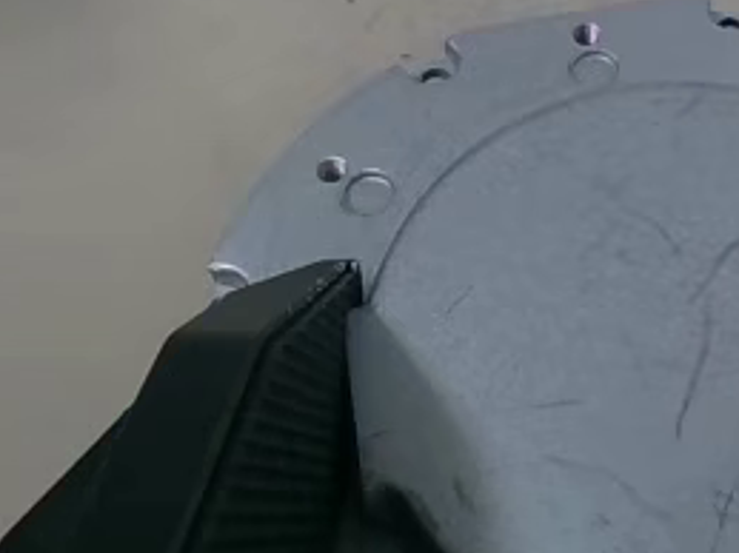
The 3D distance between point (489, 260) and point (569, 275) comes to 7 millimetres.
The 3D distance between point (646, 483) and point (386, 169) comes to 39 millimetres.
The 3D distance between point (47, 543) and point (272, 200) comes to 48 millimetres.
